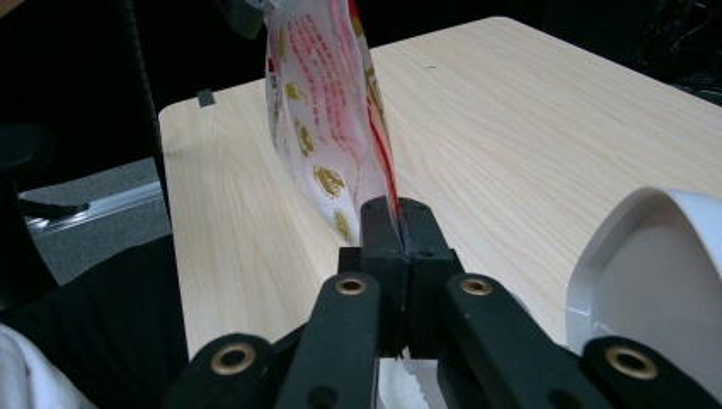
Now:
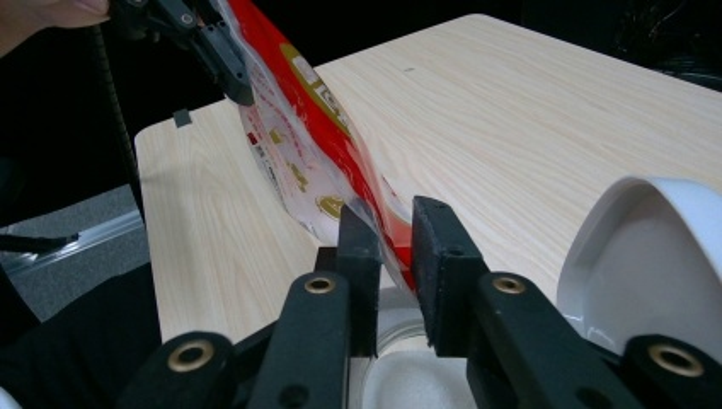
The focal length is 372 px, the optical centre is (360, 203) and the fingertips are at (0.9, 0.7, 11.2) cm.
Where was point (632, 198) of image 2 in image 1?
[648, 207]
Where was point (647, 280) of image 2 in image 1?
[655, 281]
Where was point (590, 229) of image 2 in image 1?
[604, 233]
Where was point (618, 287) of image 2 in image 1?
[627, 286]
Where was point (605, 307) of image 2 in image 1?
[613, 305]
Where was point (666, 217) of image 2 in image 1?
[678, 225]
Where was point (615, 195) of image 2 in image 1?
[632, 203]
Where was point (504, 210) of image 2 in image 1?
[516, 212]
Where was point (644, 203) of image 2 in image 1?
[658, 212]
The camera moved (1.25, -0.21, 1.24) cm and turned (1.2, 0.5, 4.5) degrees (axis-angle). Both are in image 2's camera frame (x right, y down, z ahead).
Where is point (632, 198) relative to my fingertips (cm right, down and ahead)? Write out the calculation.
In image 1: (648, 207)
Lens distortion: small
With the camera's turn undone = (648, 207) rotated by (-1.2, -0.5, -4.5) degrees = (643, 192)
Shift in x = 643 - 632 = 11 px
Pixels from centre = 643 - 360 = 283 px
Depth = (focal length * move right - pixels from centre * move ahead) / shift = (372 * 1.25 - 283 * 1.24) / 11 = (465 - 350.92) / 11 = 114.08 / 11 = 10.4 cm
Right of the camera = (x - centre x) * depth / focal length = (632 - 360) * 10.4 / 372 = 7.6 cm
Down from the camera = (y - centre y) * depth / focal length = (198 - 203) * 10.4 / 372 = -0.1 cm
Offset = (right, down, depth) - fingertips = (7.6, -0.1, 10.4) - (0.9, 0.7, 11.2) = (6.7, -0.8, -0.8) cm
Between the fingers? no
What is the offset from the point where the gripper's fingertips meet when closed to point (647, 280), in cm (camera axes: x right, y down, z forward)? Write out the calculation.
In image 1: (655, 281)
Lens distortion: small
With the camera's turn undone = (655, 281) rotated by (-1.2, -0.5, -4.5) degrees = (656, 265)
Shift in y = 265 - 280 = -15 px
Pixels from centre = 265 - 203 = 62 px
Depth = (focal length * move down - pixels from centre * move ahead) / shift = (372 * (-0.21) - 62 * 1.24) / (-15) = (-78.12 - 76.88) / (-15) = -155 / (-15) = 10.3 cm
Right of the camera ≈ 8.1 cm
Down from the camera ≈ 2.1 cm
Offset = (right, down, depth) - fingertips = (8.1, 2.1, 10.3) - (0.9, 0.7, 11.2) = (7.2, 1.4, -0.9) cm
Between the fingers? no
